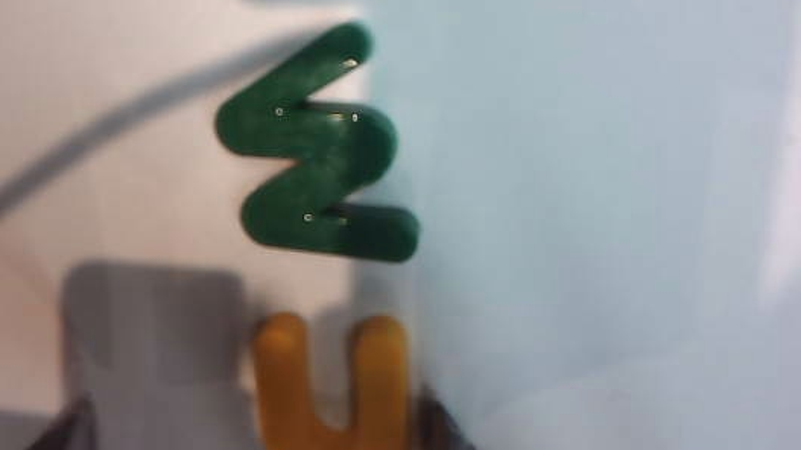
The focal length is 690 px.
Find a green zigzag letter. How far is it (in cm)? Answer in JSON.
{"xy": [339, 145], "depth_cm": 9.1}
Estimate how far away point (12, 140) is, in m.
0.10
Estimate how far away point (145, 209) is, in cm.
10.3
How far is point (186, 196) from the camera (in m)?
0.10
